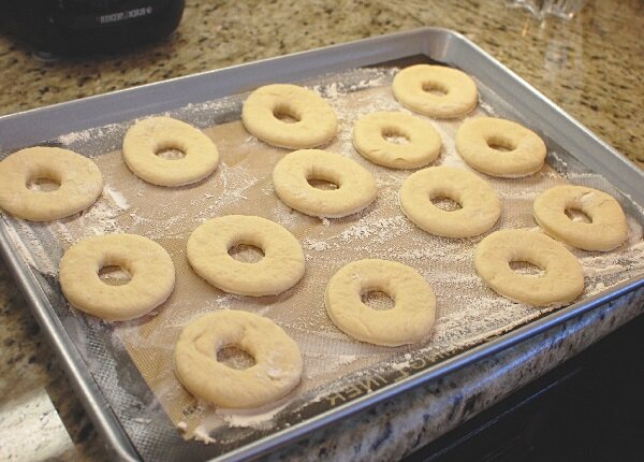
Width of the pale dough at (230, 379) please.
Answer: ~3.0 inches
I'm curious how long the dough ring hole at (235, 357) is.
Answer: ~1.0 inches
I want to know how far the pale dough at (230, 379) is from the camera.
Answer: ~27.1 inches
